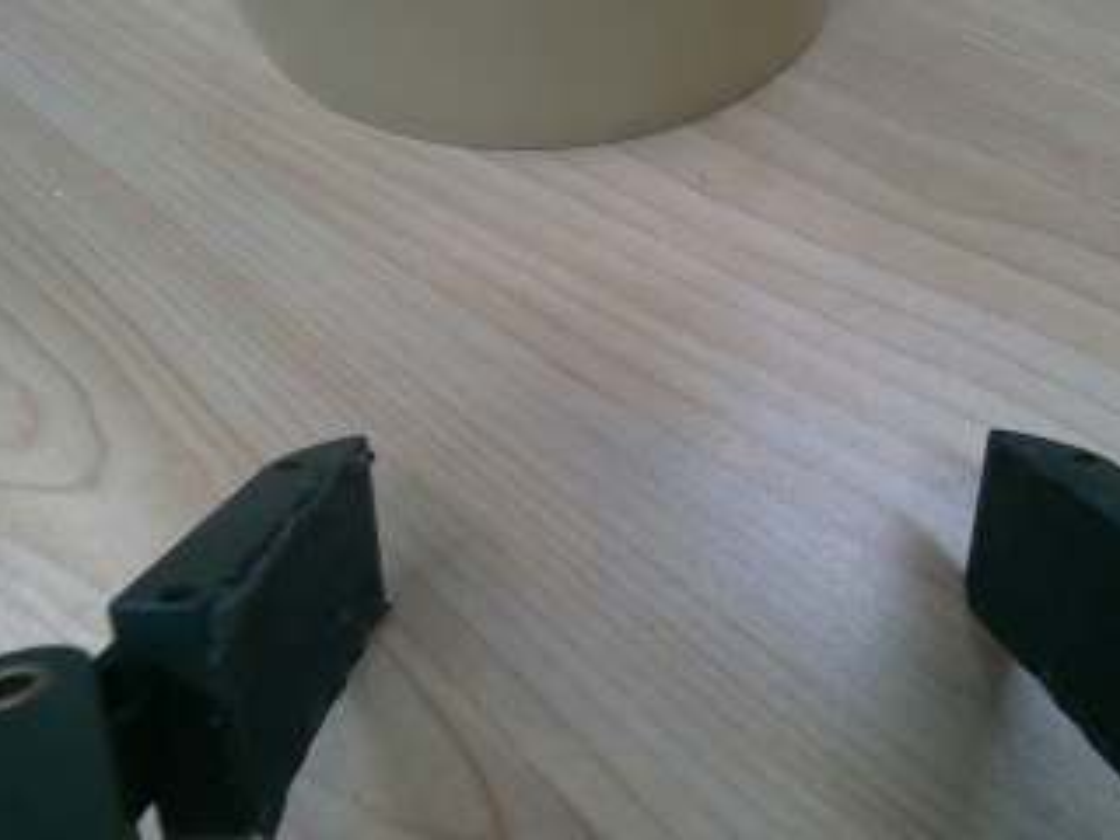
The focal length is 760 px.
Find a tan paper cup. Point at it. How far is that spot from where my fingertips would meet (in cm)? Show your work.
Where the fingertips would meet: at (670, 478), depth ≈ 11.2 cm
Tan paper cup: at (512, 75), depth ≈ 12.8 cm
Forward = object depth - fingertip depth = 12.8 - 11.2 = 1.6 cm
Right of the fingertips ≈ -2.5 cm
Down from the fingertips ≈ -6.7 cm
Distance = √(forward² + right² + down²) = √(1.6² + (-2.5)² + (-6.7)²) = 7.3 cm
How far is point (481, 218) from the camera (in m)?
0.133
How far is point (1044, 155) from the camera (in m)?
0.141
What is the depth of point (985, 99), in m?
0.148
